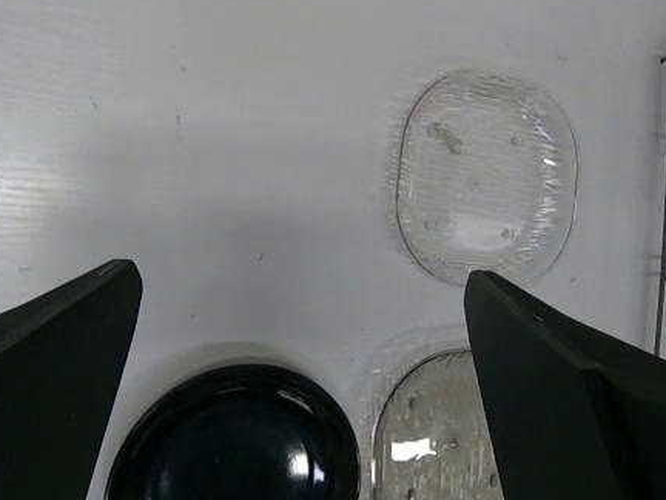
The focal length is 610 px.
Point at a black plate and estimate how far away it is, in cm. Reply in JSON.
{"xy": [233, 480], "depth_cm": 35.2}
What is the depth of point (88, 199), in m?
0.329
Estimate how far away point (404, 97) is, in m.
0.395
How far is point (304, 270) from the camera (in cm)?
37.4
